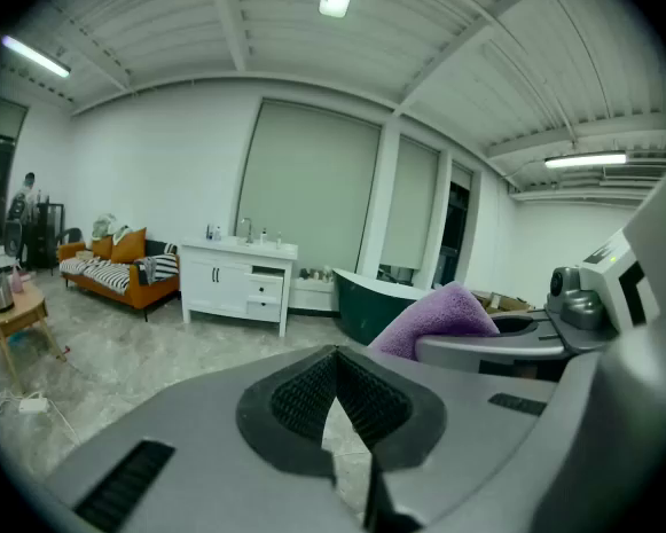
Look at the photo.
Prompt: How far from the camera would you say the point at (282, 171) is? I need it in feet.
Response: 5.9

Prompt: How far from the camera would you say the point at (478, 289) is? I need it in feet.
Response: 8.6

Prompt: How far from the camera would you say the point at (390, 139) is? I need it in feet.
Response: 5.9

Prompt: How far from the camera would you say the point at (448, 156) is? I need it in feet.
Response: 6.5

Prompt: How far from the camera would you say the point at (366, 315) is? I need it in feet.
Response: 4.7

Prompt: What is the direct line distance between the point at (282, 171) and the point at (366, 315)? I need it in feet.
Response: 5.9

